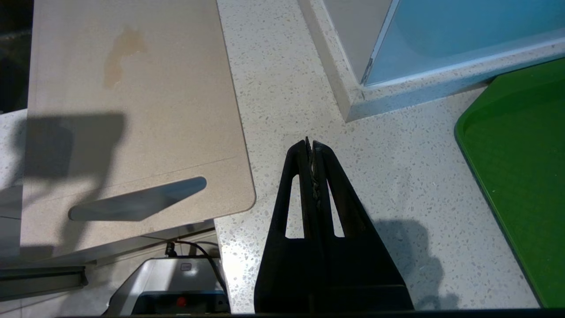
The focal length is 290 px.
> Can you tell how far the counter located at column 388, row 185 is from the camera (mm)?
About 305 mm from the camera.
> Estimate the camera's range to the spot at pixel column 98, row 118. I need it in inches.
The camera is 13.6 in from the spot at pixel column 98, row 118.
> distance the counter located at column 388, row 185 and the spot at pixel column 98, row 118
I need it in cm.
Estimated: 35.6 cm.
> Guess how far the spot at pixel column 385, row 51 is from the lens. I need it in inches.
Its depth is about 9.7 in.
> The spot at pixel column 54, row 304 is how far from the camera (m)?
Around 1.028 m.
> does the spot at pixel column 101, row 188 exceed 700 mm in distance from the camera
No.
